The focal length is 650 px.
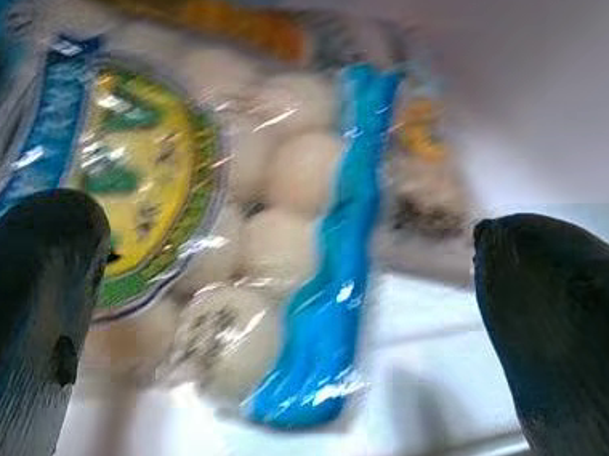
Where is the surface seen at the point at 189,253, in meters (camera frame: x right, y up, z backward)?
(-0.027, -0.006, -0.154)

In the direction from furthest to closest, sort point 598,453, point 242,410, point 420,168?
point 420,168
point 242,410
point 598,453

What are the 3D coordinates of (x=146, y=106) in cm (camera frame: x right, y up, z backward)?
(-4.1, 3.1, -16.3)

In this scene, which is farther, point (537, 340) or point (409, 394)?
point (409, 394)

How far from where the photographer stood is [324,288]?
16.9 cm

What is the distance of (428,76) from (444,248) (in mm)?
83

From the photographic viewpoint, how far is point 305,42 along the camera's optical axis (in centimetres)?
24.0

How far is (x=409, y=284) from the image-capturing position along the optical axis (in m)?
0.205

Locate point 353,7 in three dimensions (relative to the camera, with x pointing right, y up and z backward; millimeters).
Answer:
(22, 99, -285)

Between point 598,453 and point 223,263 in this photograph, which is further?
point 223,263

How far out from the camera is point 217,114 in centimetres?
17.6

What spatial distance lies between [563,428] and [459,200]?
5.33 inches

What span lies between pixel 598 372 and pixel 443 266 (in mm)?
130

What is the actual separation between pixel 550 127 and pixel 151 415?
17.4 cm

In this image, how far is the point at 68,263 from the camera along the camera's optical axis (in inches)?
3.16

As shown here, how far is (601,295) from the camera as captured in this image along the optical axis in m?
0.076

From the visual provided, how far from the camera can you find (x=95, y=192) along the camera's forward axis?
14.7 cm

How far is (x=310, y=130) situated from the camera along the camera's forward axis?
191mm

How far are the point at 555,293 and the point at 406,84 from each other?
0.170 metres

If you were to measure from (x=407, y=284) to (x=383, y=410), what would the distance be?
4.5cm

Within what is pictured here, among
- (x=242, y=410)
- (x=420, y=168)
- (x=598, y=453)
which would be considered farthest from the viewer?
(x=420, y=168)

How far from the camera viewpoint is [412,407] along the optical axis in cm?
17.5
